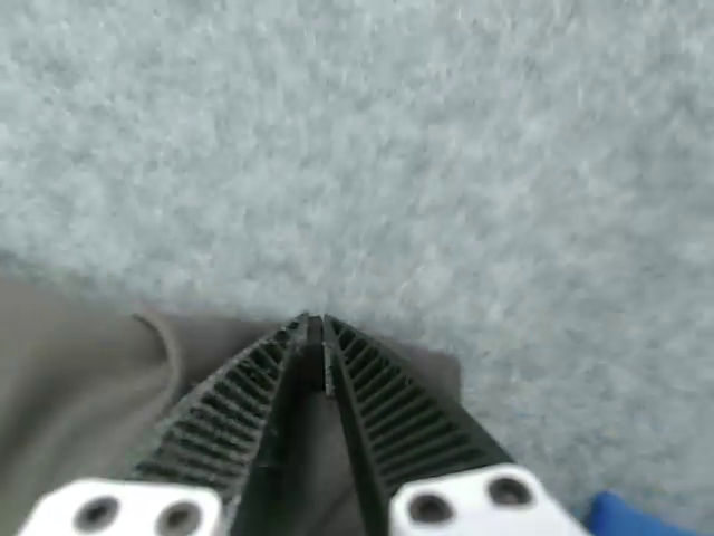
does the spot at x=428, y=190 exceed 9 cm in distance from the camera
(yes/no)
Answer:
Yes
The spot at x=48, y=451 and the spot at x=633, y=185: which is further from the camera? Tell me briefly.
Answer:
The spot at x=633, y=185.
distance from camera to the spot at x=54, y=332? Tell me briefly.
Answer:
Maybe 11.1 cm.
